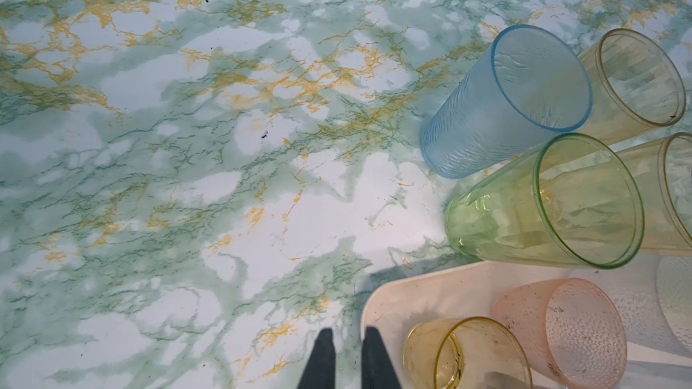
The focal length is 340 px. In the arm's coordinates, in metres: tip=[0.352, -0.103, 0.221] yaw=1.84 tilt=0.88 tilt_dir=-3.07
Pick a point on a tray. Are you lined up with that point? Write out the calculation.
Tray: at (387, 305)
Going straight down, the gripper lands at: (284, 315)
Error right in the picture: about 0.089 m
Error up in the picture: about 0.007 m
Picture right, in the arm's axes = (cos(yaw), sin(yaw)) = (cos(1.84), sin(1.84)) = (-0.266, 0.964)
Picture up, in the arm's axes = (-sin(yaw), cos(yaw)) = (-0.964, -0.266)
Move = error right * picture right + error up * picture up = 0.089 * (-0.266, 0.964) + 0.007 * (-0.964, -0.266) = (-0.030, 0.084) m
New position = tip + move = (0.352, -0.103) + (-0.030, 0.084) = (0.322, -0.019) m
Distance to move = sqrt((-0.030)^2 + 0.084^2) = 0.089 m
Lined up (within 0.02 m)? 0.089 >= 0.02, so no
